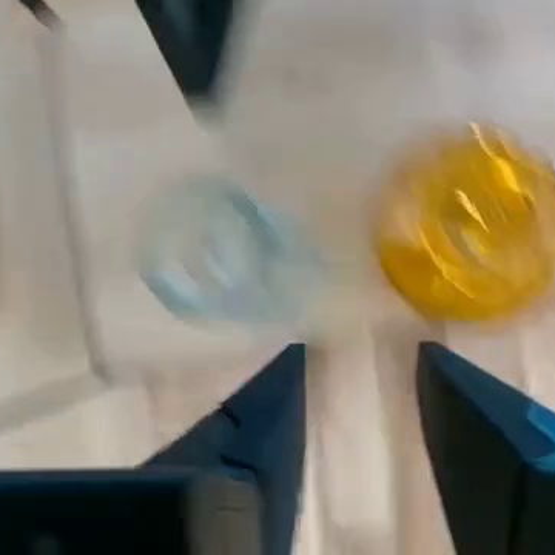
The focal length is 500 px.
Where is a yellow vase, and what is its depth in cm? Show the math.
Pixel: (477, 210)
Opposite edges: (419, 310), (525, 149)
Size in pixels = sqrt((525 - 419)**2 + (310 - 149)**2) = 193 px
Real size ~ 6.6 cm
Distance = focal length * real size / size in pixels = 500 * 6.6 / 193 = 17.1 cm
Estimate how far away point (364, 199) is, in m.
0.258
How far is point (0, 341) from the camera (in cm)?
31.2
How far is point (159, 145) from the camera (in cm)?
26.3
